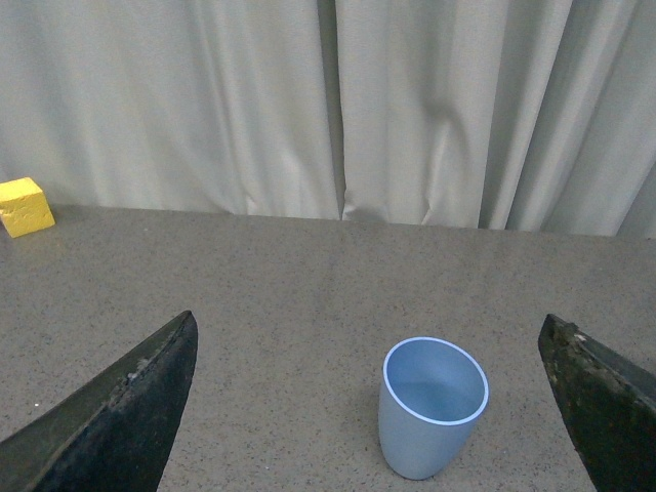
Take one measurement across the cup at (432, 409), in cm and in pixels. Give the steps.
Physical size: about 7.5 cm
Opposite edges: (379, 403), (482, 415)
Apparent size = sqrt((482 - 379)^2 + (415 - 403)^2) = 104 px
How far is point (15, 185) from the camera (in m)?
0.617
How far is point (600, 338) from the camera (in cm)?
48.3
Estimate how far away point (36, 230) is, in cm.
62.7
